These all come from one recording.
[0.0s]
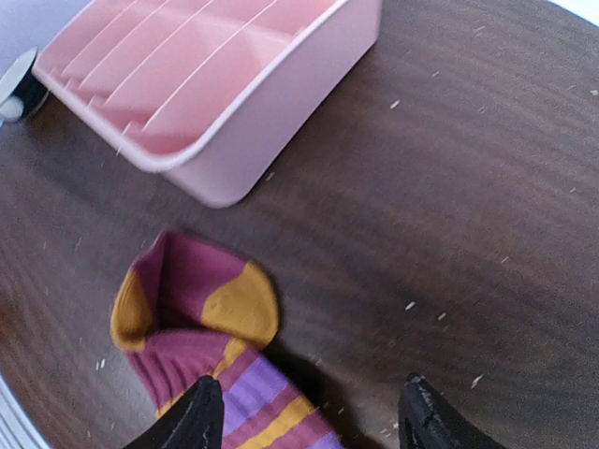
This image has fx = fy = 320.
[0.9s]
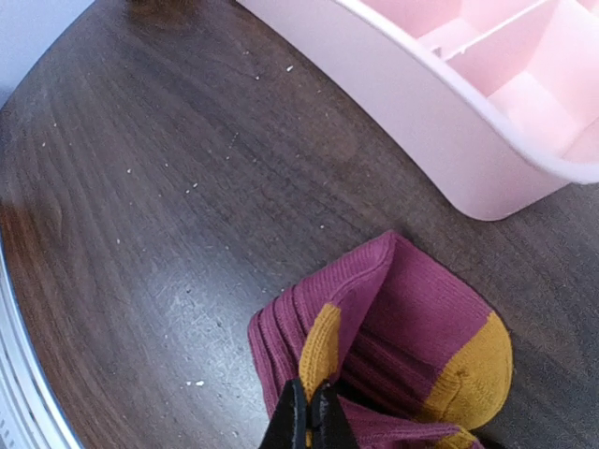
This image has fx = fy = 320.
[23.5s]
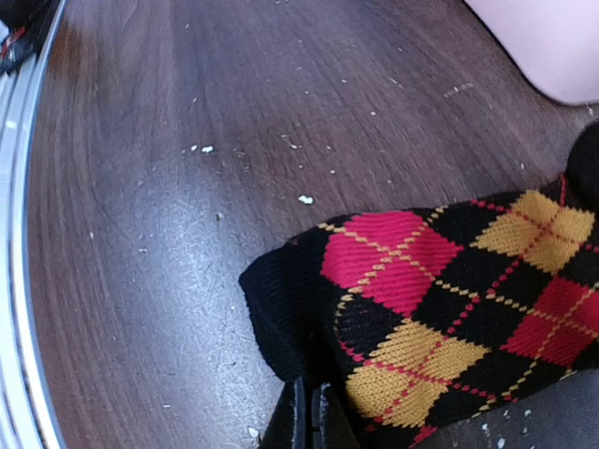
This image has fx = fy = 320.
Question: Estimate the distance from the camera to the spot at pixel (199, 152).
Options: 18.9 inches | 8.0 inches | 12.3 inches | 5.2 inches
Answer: 5.2 inches

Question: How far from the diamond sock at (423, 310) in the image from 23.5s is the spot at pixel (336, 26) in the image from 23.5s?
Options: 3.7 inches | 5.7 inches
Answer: 5.7 inches

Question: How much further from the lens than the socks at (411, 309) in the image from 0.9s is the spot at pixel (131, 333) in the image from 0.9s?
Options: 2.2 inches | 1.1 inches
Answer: 1.1 inches

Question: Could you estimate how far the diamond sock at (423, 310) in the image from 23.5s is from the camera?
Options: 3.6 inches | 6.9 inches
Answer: 3.6 inches

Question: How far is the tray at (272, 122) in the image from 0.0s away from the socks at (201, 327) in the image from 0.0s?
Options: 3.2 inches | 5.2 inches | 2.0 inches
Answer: 5.2 inches

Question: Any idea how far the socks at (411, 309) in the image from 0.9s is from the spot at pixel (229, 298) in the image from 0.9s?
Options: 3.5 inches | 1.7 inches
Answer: 3.5 inches

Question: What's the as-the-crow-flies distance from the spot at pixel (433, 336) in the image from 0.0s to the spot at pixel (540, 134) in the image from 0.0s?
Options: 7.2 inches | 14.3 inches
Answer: 7.2 inches

